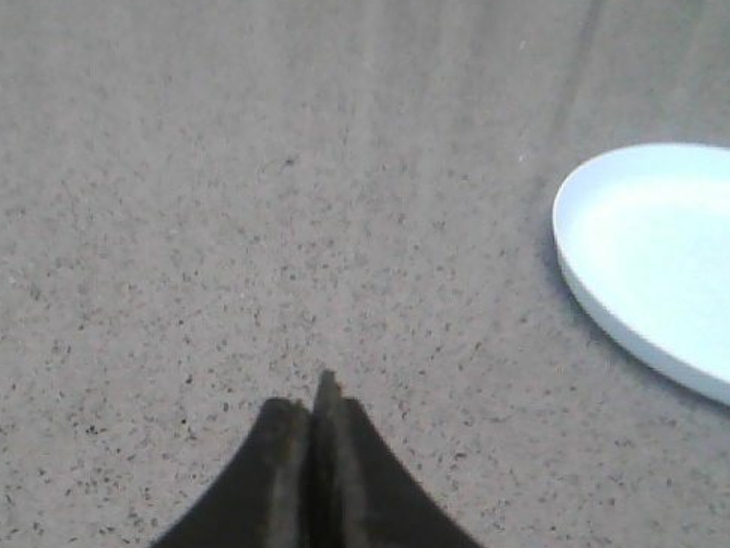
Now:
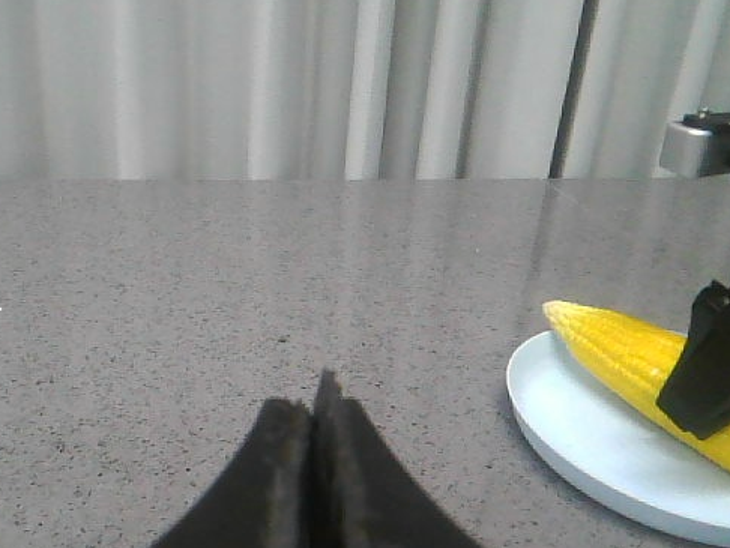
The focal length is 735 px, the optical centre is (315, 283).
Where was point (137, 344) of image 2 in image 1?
[123, 165]
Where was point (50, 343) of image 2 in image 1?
[23, 162]
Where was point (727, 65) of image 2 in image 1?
out of view
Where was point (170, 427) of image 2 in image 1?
[161, 268]
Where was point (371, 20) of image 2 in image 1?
out of view
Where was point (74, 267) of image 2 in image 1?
[49, 67]
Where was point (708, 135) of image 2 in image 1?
out of view
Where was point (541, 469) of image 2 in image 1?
[583, 323]
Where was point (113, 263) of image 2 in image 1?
[94, 62]
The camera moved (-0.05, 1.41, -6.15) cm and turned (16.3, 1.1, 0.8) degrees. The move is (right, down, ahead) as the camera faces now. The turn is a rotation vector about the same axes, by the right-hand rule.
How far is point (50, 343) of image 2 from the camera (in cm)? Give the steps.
In image 1: (23, 162)
Lens distortion: small
Corrected for the turn = (23, 162) rotated by (-16.3, -1.1, -0.8) degrees = (8, 377)
Parallax in x = 8 - 50 = -42 px
Pixels from centre = 8 - 315 = -307 px
Depth = (focal length × move right - pixels from centre × move ahead) / parallax = (735 × (-0.05) - (-307) × (-6.15)) / (-42) = (-36.75 - 1888.05) / (-42) = -1924.8 / (-42) = 45.8 cm
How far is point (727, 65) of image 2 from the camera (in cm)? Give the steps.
In image 1: out of view, so can't triangulate
Estimated depth ≈ 84.2 cm
